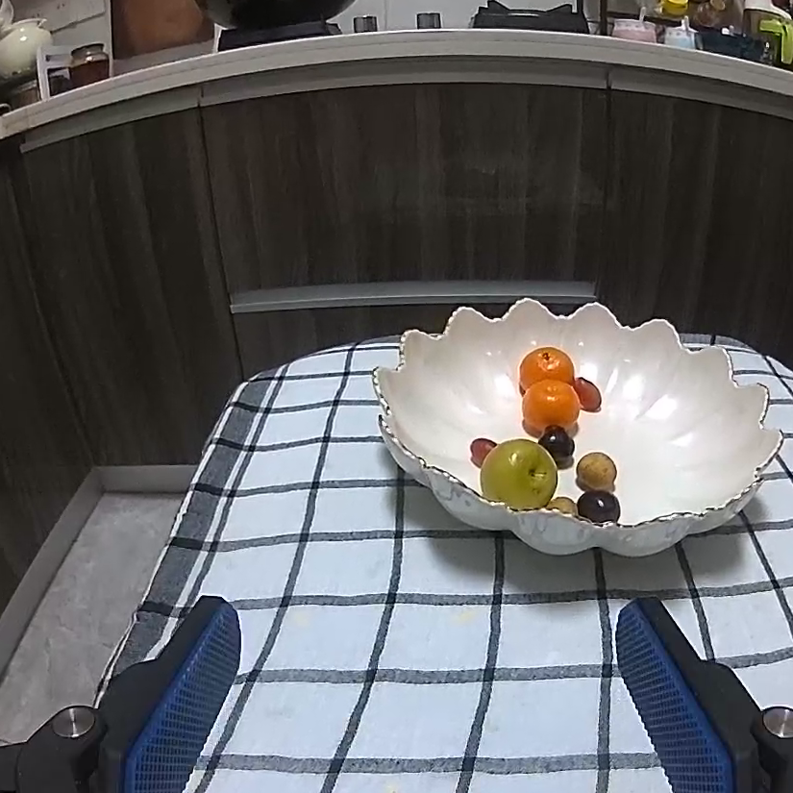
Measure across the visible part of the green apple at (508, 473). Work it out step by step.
Physical size ≈ 4.6 cm
Endpoints: (481, 473), (557, 473)
Size in the image = 557 − 481 = 76 px
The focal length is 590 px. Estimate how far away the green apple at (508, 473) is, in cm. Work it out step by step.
Distance = focal length × physical size ÷ size in the image = 590 × 4.6 ÷ 76 = 35.7 cm
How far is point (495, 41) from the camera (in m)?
0.640
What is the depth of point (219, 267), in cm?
85.5
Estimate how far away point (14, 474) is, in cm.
82.2
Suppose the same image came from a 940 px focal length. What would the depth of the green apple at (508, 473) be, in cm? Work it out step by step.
Distance = focal length × physical size ÷ size in the image = 940 × 4.6 ÷ 76 = 56.9 cm
